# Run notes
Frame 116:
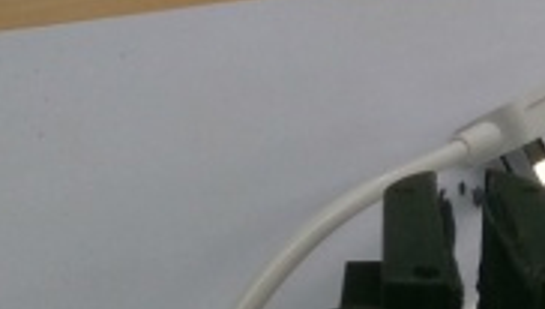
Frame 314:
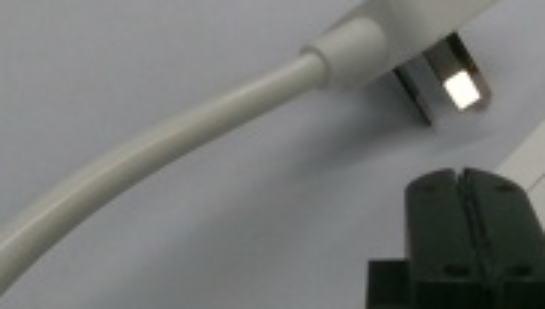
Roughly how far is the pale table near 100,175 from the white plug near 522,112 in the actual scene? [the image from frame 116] 0.159 metres
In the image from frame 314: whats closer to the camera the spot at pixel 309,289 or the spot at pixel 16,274 the spot at pixel 16,274
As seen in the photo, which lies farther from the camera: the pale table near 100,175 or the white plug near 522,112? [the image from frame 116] the pale table
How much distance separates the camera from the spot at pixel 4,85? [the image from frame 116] 0.302 metres
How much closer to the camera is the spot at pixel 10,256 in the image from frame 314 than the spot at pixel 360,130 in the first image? 0.162 metres
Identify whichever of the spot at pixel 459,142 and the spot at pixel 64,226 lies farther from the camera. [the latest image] the spot at pixel 459,142
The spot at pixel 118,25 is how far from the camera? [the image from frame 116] 0.329 metres
